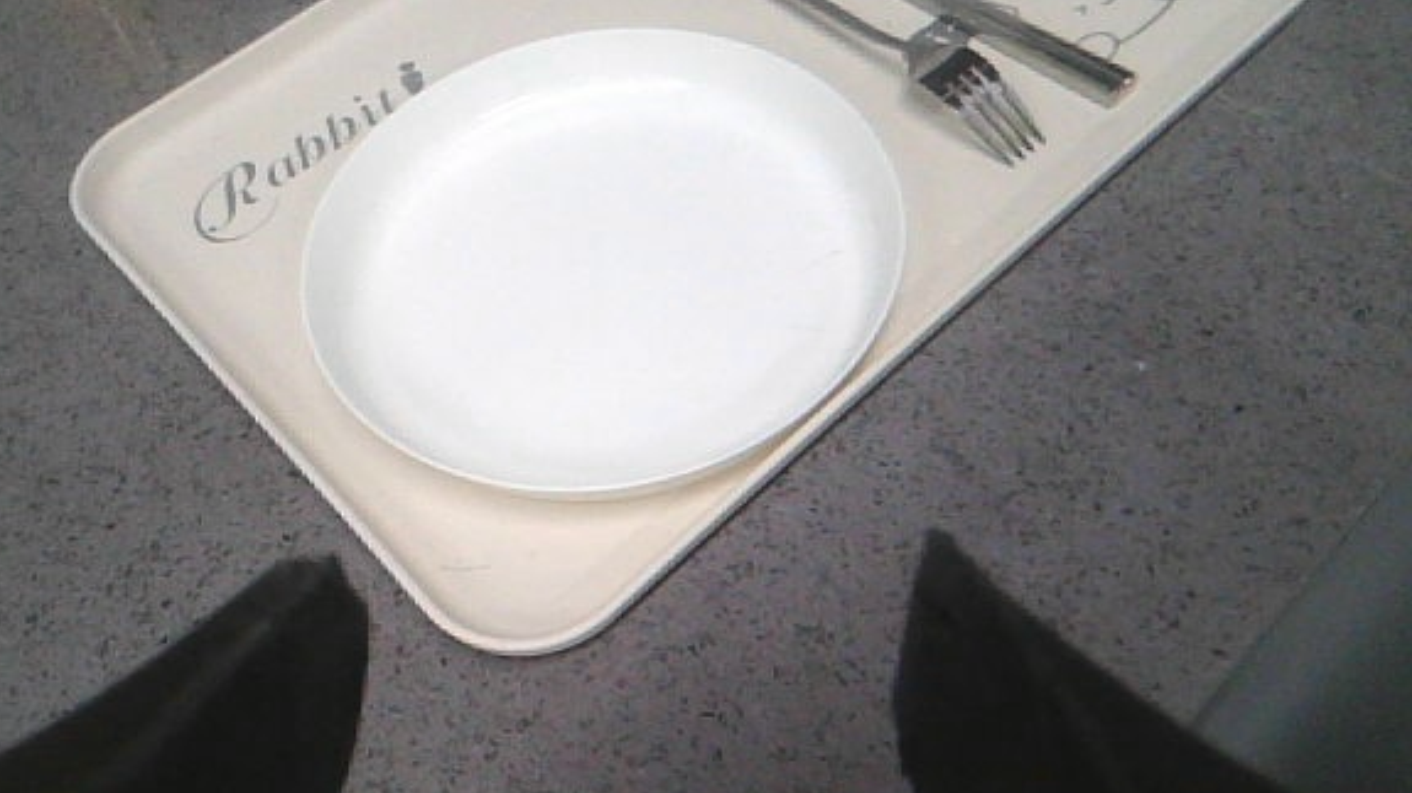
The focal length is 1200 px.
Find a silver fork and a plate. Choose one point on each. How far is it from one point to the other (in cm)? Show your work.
Silver fork: at (949, 69), depth ≈ 39.4 cm
Plate: at (605, 261), depth ≈ 38.0 cm
Difference in the image plane ≈ 12.9 cm
Depth difference = 39.4 − 38.0 = 1.4 cm
Distance = √(difference in the image plane² + depth difference²) = √(12.9² + 1.4²) = 13.0 cm
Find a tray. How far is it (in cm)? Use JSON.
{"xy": [200, 192], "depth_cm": 42.4}
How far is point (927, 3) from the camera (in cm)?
43.6
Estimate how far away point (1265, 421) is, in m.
0.326
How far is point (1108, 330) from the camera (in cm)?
34.9
